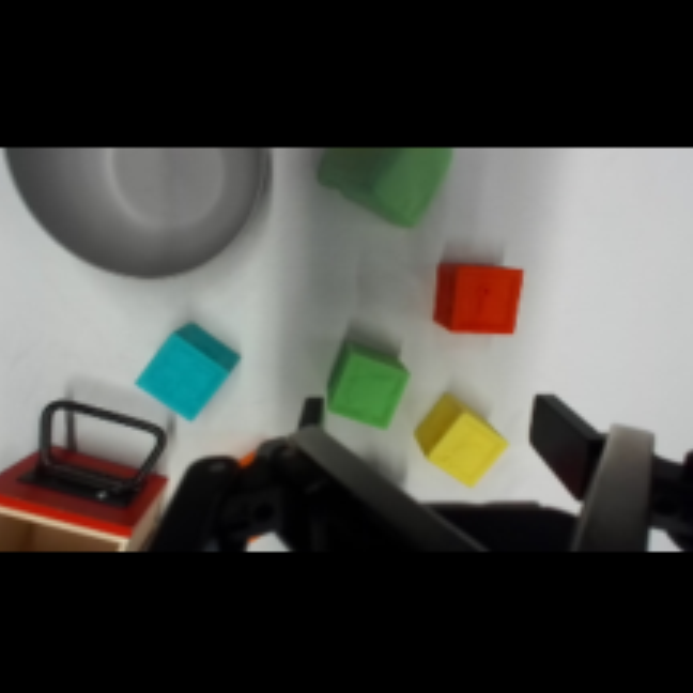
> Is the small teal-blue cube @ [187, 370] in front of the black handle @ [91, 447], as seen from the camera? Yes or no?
yes
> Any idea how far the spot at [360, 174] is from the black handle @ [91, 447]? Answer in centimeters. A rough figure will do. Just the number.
36
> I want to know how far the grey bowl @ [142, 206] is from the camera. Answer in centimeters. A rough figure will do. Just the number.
34
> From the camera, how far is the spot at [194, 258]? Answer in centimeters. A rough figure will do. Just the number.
31
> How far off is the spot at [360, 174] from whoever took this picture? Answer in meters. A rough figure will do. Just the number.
0.31
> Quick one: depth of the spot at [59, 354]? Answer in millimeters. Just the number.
362
